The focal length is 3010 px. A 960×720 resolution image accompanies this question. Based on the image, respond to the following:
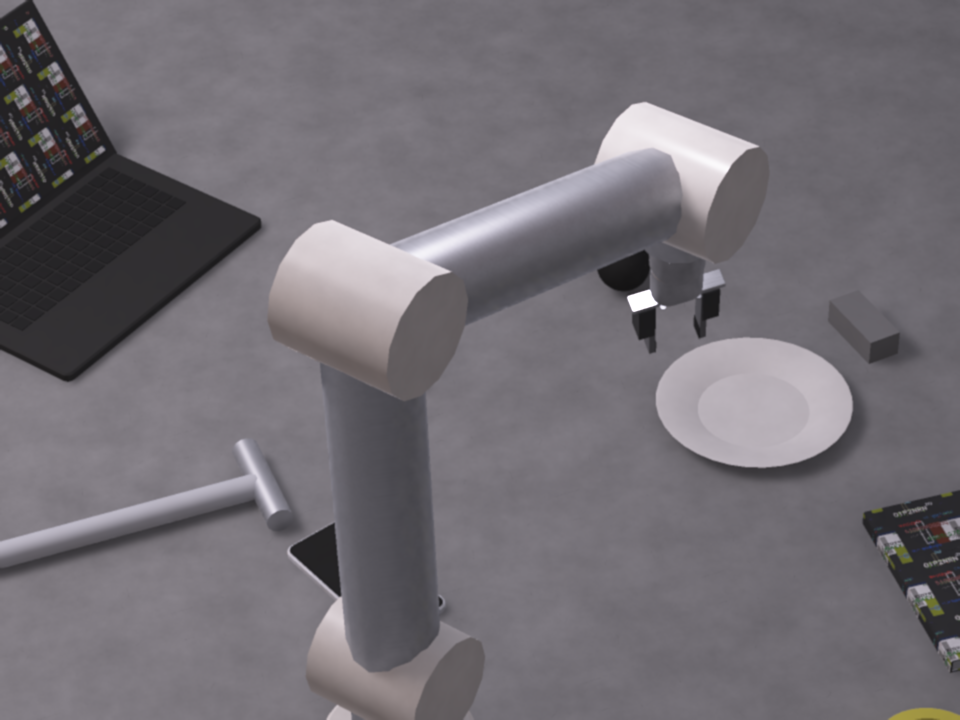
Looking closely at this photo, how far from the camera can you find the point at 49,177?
3.28m

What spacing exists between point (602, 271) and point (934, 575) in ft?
1.73

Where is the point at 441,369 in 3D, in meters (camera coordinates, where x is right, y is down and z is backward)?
(-0.030, 0.007, -2.330)

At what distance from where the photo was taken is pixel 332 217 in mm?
3266

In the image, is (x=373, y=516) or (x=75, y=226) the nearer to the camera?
(x=373, y=516)

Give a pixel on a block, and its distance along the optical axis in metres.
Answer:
[863,327], 3.067 metres

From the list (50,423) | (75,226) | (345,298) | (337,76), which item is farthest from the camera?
(337,76)

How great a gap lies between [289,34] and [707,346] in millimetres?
747

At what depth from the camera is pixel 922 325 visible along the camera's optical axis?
3112mm

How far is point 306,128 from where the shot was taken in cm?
339.0

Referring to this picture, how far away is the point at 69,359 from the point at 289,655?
47.6 centimetres

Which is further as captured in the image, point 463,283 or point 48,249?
point 48,249

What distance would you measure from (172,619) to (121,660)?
0.221ft

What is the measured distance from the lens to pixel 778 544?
2869mm

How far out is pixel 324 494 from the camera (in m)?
2.93

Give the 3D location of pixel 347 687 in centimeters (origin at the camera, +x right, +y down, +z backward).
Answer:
(-11.2, 27.8, -255.7)

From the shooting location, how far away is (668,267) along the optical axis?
104.37 inches

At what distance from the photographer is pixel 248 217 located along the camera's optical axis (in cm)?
324.9

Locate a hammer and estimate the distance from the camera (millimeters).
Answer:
(162,511), 2886 millimeters
